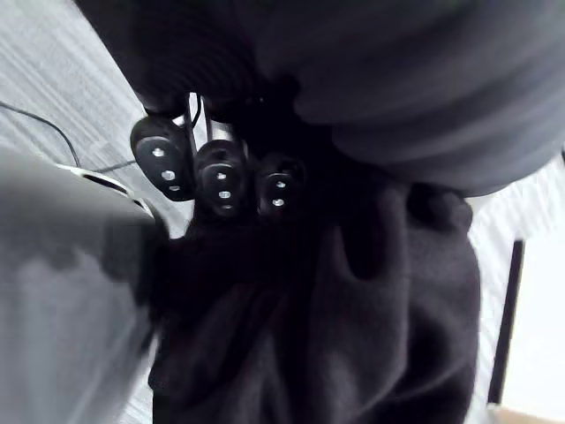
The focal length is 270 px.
### distance from camera to the black fabric located at (354, 335), in cm? No need to be exact. Number only.
5

### So how far away from us is the surface at (73, 344) in this picture, in cm? No need to be exact. Number only.
7

### State how much farther from the camera the surface at (77, 43) is than the surface at (90, 355). In cm, please. No need to be exact. Number only.
50

### How far is the surface at (12, 374) from me, looking through this camera, in cm? No need to be exact. Number only.
6

### Say whether the surface at (177, 192) sits closer to the lens than the surface at (88, 255) does. Return a boolean.
False

### How far from the camera would you say the surface at (90, 389) is, in cm? No need to be exact. Number only.
8

